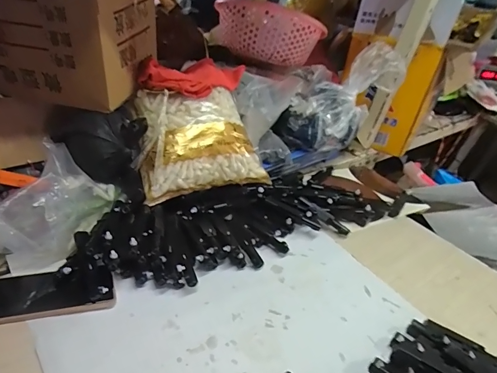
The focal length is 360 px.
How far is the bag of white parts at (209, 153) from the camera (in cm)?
65.3
